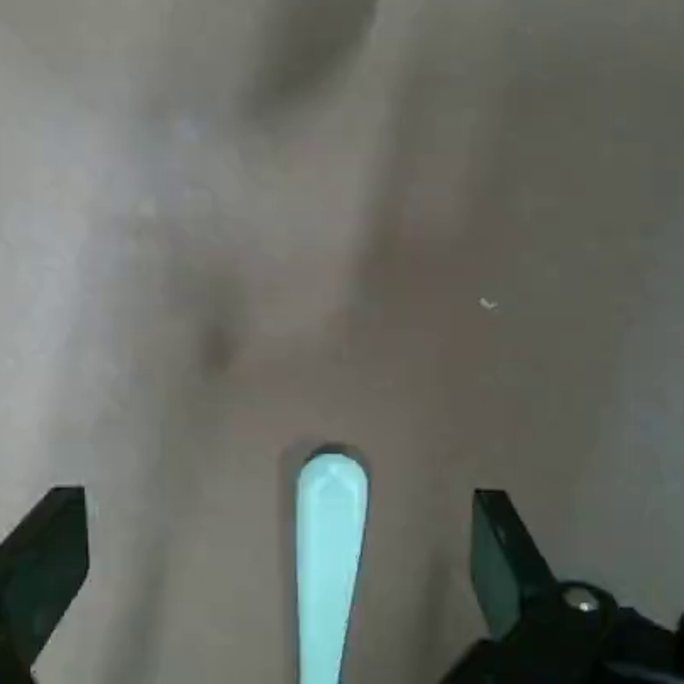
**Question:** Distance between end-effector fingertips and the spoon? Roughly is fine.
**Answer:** It's 65 millimetres.

